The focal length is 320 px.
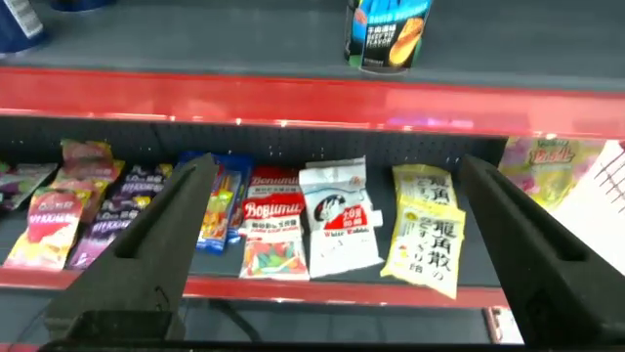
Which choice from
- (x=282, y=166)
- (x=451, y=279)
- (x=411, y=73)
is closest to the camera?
(x=411, y=73)

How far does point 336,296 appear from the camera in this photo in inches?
23.19

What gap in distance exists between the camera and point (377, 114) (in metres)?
0.275

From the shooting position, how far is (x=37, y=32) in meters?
0.291

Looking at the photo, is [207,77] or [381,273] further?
[381,273]

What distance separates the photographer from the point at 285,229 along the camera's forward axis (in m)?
0.610

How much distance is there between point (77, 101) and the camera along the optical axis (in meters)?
0.279

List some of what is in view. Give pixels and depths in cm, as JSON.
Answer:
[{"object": "can", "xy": [388, 35], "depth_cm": 24.4}]

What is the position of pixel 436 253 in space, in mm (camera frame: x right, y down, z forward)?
(234, 143, 599)

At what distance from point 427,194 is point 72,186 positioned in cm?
75.7

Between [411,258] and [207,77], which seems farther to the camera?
[411,258]

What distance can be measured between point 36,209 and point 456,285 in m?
0.815

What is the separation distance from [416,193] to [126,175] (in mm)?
653

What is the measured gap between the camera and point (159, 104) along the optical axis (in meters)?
0.277

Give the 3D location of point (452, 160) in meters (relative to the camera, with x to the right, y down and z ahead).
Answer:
(0.329, -0.038, 0.743)

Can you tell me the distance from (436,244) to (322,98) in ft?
1.491

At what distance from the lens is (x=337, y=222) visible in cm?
62.0

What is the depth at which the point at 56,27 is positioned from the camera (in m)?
0.332
